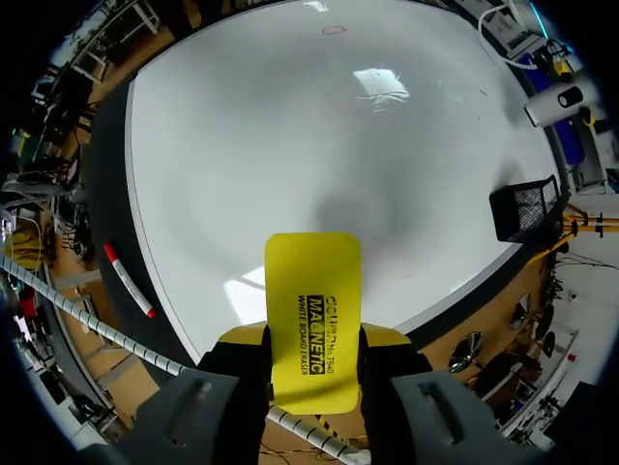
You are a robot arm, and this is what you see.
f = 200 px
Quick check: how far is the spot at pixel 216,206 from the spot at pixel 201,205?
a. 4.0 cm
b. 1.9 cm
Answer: b.
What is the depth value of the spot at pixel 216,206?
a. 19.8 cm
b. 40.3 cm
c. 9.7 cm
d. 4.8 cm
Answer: a.
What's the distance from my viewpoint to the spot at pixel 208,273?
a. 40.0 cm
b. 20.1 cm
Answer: b.
